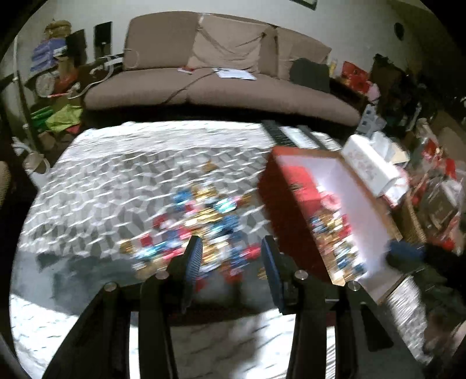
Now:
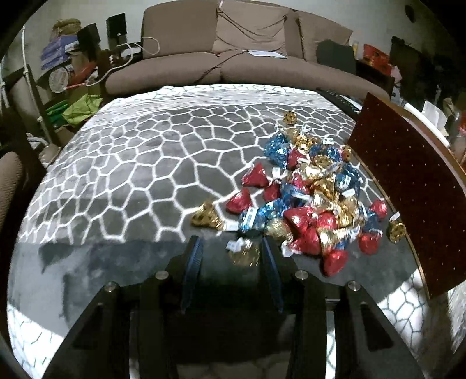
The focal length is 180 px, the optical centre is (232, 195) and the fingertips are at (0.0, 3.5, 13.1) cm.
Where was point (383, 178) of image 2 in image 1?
[275, 221]
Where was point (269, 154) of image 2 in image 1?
[176, 203]
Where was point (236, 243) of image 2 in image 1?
[137, 265]
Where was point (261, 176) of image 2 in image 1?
[163, 222]
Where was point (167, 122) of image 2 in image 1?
[117, 167]
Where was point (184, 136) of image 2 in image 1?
[125, 184]
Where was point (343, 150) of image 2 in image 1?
[242, 197]
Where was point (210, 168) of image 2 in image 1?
[135, 214]
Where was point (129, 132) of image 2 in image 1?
[92, 173]
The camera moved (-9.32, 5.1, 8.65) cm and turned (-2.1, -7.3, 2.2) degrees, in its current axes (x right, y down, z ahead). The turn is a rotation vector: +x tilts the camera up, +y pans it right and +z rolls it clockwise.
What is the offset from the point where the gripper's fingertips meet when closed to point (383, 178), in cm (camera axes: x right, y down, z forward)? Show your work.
In image 1: (275, 221)
Lens distortion: too large to triangulate
Depth by eye ~ 16.5 cm
Right of the camera ~ 18.8 cm
Down from the camera ~ -2.1 cm
Offset = (right, down, depth) - fingertips = (18.8, -2.1, 16.5) - (0.0, 3.5, 13.1) = (18.8, -5.6, 3.4) cm
Would the fingertips close on that exact spot? no
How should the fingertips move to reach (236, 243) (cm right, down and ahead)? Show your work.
In image 1: (137, 265)
Lens distortion: too large to triangulate
Depth by eye ~ 11.8 cm
Right of the camera = (x - centre x) * depth / focal length = (236 - 232) * 11.8 / 180 = 0.3 cm
Down from the camera = (y - centre y) * depth / focal length = (243 - 195) * 11.8 / 180 = 3.1 cm
Offset = (right, down, depth) - fingertips = (0.3, 3.1, 11.8) - (0.0, 3.5, 13.1) = (0.3, -0.4, -1.3) cm
Would the fingertips close on that exact spot? yes
